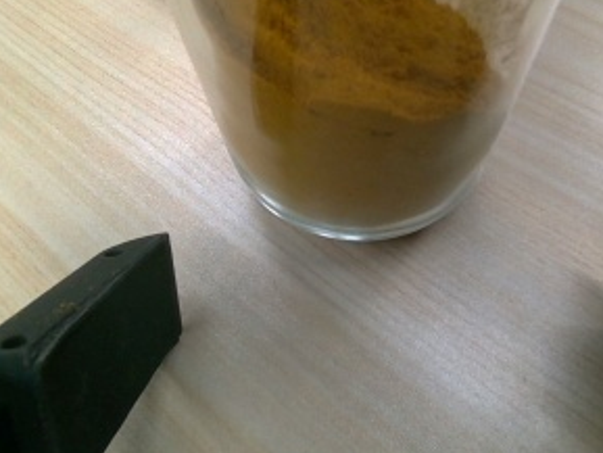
| range delta the spot at (422, 278) minus the spot at (291, 170) | 2.2 cm |
| the spot at (122, 36) to the spot at (291, 170) straight line | 12.8 cm |
| depth order the spot at (372, 201) vs the spot at (7, 224) - farther | The spot at (7, 224) |
| the spot at (7, 224) / the spot at (372, 201) distance | 12.6 cm |
| the spot at (524, 389) camera distance | 12.0 cm |
| farther item, the spot at (253, 278) vs the spot at (122, 36) | The spot at (122, 36) |
| est. distance the spot at (253, 278) to the spot at (524, 389) | 8.6 cm |
